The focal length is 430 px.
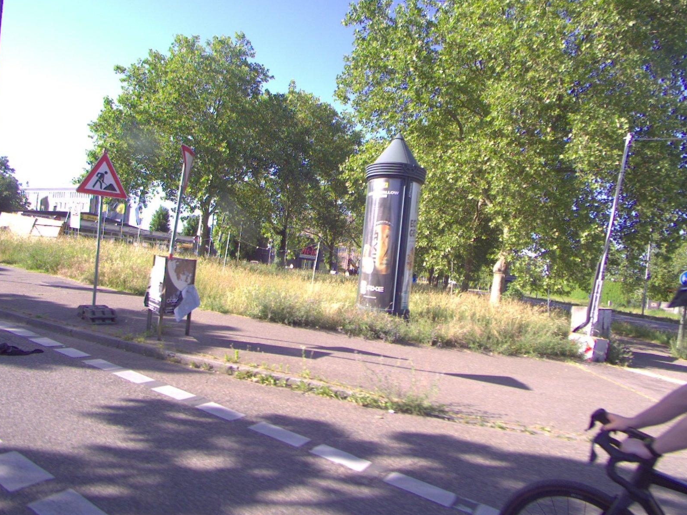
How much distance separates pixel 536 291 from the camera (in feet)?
59.6

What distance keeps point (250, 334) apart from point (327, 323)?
220 cm

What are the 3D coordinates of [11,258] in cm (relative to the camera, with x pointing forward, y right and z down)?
(1475, -1172, 2)

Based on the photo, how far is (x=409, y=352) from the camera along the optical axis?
8825mm

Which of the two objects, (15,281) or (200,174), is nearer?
(15,281)

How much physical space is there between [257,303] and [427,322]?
163 inches

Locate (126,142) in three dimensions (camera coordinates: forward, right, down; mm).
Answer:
(27567, -14110, -7174)

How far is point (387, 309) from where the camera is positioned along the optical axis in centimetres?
1141

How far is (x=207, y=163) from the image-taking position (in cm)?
2768

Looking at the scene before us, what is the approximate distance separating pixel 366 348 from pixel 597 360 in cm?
714

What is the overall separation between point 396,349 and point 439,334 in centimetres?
244

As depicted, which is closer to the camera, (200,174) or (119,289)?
(119,289)

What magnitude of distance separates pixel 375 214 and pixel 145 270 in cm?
721

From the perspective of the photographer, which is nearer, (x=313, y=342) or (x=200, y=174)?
(x=313, y=342)

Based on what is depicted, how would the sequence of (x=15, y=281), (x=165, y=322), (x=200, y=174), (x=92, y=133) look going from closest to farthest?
(x=165, y=322)
(x=15, y=281)
(x=200, y=174)
(x=92, y=133)

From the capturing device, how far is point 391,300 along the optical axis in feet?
38.0

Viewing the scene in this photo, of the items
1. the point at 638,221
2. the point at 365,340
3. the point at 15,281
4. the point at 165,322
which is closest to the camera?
the point at 165,322

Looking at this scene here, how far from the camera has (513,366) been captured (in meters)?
9.22

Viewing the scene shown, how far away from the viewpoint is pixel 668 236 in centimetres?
1895

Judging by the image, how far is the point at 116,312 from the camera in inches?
336

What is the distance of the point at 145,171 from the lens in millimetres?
28922

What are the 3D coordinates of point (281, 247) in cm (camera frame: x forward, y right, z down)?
(4361, -638, -93)

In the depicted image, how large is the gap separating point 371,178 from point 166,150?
2535cm
